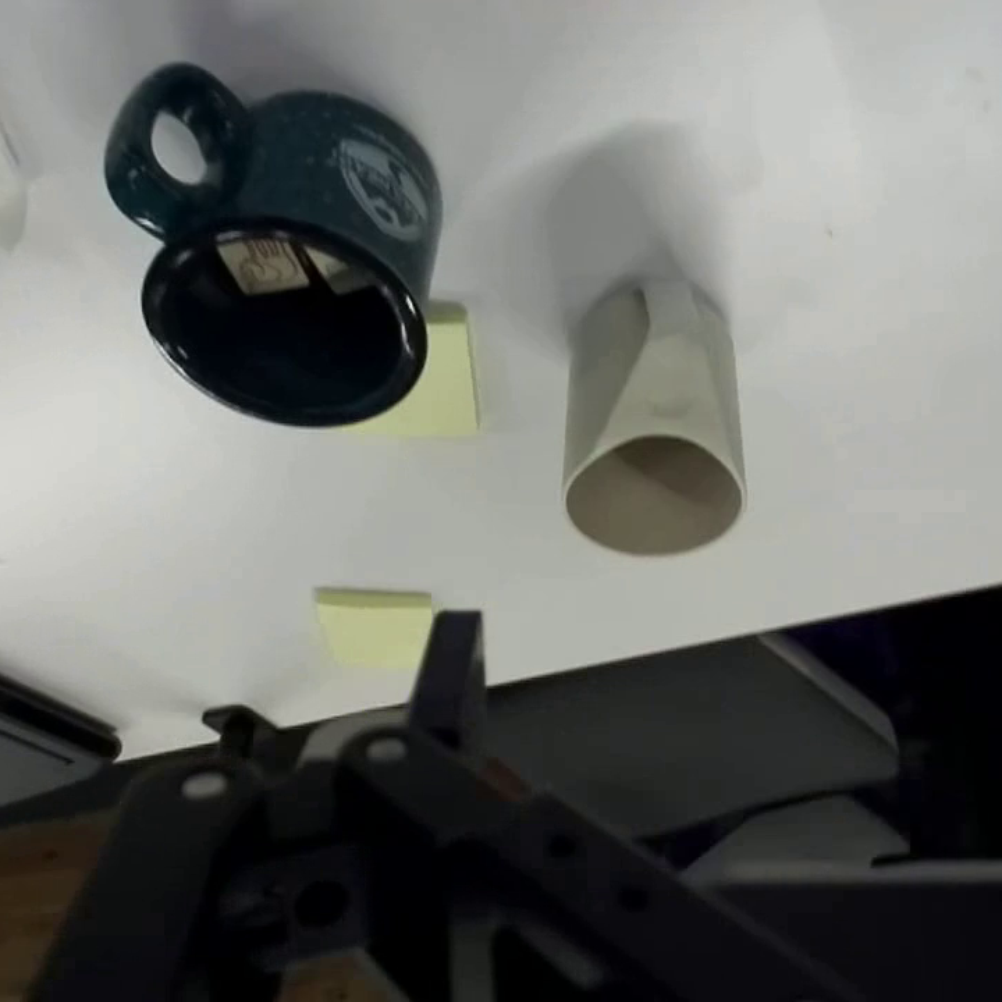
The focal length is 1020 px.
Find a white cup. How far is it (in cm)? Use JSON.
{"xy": [654, 405], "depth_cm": 40.6}
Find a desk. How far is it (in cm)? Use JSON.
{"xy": [998, 347], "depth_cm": 49.5}
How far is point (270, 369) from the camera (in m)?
0.411
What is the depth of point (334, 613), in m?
0.683
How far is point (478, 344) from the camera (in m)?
0.501
